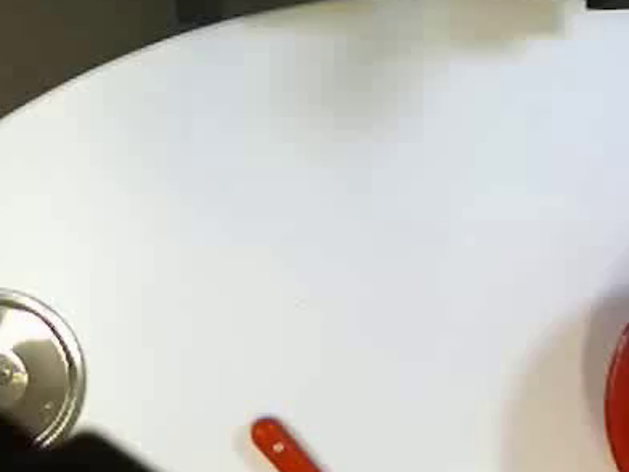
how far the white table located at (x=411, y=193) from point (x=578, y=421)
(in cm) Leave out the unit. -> 15.1
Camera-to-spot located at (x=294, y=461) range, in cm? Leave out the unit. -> 64.9
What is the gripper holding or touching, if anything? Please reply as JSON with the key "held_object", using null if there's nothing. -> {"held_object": null}
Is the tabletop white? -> Yes, it's white.
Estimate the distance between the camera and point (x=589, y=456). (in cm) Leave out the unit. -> 67.8
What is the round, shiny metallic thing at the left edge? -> It looks like a metal pot lid, partly cut off by the edge of the photo.
